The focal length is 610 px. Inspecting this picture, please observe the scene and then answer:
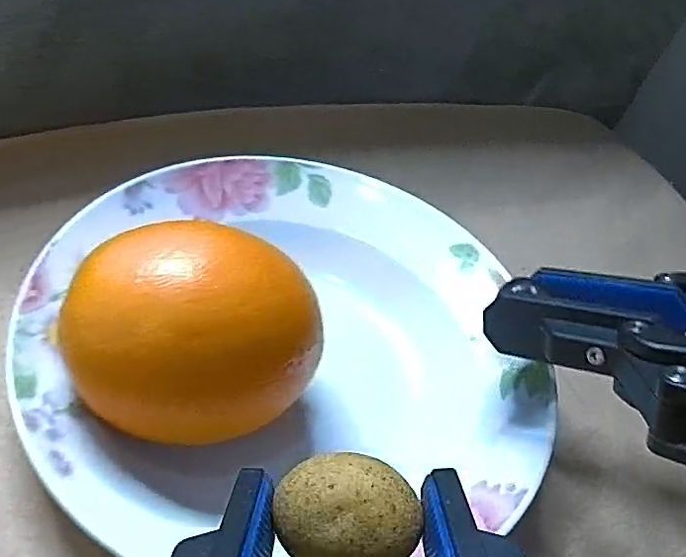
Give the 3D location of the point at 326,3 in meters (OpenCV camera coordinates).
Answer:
(-0.008, -0.132, 0.272)

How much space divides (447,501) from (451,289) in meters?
0.136

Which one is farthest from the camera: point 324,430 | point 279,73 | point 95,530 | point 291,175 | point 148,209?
point 279,73

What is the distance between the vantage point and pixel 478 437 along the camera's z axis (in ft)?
0.622

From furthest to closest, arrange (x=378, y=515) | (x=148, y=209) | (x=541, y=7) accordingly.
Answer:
(x=541, y=7), (x=148, y=209), (x=378, y=515)

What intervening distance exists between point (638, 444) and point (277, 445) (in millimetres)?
149

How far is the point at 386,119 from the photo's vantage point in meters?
0.330

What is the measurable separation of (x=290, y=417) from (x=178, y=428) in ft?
0.165

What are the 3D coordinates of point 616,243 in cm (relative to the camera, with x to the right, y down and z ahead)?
(15.6, -2.2, 32.4)

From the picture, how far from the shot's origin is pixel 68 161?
0.814 feet

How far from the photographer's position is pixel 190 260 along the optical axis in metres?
0.152

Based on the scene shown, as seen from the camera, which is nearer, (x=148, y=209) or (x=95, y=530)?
(x=95, y=530)

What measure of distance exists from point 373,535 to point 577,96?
384 mm

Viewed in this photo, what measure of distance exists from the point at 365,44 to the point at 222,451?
8.63 inches

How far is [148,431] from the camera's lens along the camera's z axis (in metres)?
0.154

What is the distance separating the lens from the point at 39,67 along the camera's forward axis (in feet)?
0.712

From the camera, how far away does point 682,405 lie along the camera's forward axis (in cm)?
10.3

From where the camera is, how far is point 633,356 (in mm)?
130

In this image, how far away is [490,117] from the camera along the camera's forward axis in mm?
366

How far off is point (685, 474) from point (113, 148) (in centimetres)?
28.8

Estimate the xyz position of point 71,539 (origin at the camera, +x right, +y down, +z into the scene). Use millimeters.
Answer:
(-79, 74, 152)

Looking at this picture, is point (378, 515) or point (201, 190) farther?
point (201, 190)

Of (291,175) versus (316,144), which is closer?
(291,175)
